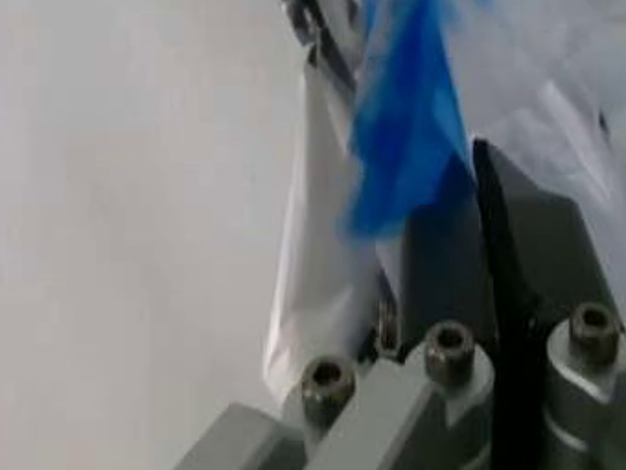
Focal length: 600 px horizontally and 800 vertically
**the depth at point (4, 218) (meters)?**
0.647 m

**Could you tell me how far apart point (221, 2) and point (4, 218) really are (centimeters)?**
36.5 cm

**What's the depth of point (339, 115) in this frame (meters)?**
0.342 m

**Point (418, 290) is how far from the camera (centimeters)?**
10.2 cm

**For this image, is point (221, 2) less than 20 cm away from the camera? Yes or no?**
no

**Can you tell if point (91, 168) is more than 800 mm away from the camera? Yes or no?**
no

